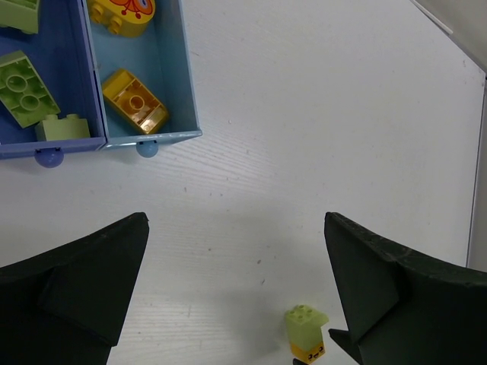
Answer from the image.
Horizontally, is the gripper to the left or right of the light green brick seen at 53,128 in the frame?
right

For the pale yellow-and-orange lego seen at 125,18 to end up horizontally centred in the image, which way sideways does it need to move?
right

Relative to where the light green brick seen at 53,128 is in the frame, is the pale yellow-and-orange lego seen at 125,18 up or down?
up

